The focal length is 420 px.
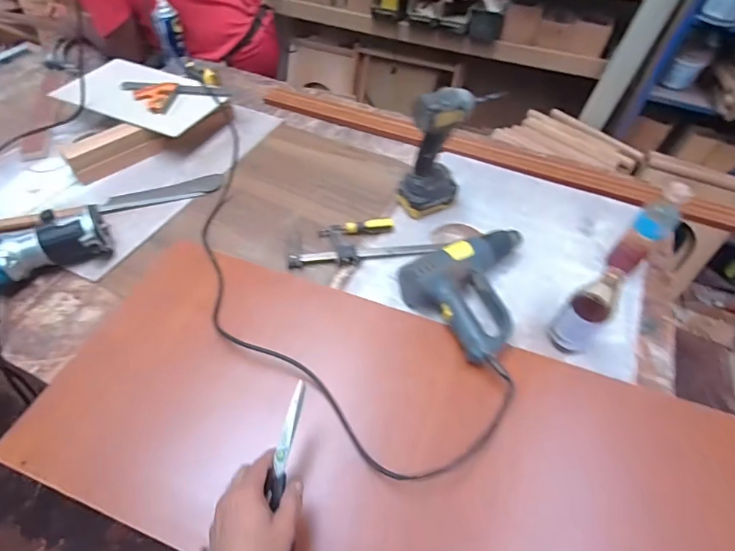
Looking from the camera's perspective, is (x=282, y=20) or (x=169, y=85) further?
(x=282, y=20)

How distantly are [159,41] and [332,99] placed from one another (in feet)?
1.66

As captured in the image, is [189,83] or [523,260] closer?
[523,260]

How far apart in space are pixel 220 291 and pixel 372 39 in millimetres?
1794

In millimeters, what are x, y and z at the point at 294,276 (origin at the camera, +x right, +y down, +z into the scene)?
(-130, 3, 742)

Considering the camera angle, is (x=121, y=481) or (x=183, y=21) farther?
(x=183, y=21)

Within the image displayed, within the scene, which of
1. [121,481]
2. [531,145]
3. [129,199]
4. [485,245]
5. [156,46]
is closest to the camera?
[121,481]

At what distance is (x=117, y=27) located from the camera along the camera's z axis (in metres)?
1.13

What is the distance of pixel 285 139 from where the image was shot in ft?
3.46

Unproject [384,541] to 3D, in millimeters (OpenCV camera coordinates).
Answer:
(21, 322, 508)

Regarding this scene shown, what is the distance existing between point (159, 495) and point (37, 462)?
0.17m

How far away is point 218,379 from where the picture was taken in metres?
0.62

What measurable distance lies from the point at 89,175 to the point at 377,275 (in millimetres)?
668

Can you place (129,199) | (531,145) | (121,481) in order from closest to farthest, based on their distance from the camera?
(121,481) → (129,199) → (531,145)

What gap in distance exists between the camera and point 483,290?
726 mm

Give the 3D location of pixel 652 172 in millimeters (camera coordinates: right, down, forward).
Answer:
(1085, -393, 1664)

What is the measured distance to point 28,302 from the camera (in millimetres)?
704

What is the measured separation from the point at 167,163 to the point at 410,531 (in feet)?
2.84

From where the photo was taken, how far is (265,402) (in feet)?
1.95

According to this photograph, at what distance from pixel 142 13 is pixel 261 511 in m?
1.28

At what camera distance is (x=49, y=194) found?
2.847 feet

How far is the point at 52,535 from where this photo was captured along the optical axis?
1153mm

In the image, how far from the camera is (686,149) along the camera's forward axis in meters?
1.70
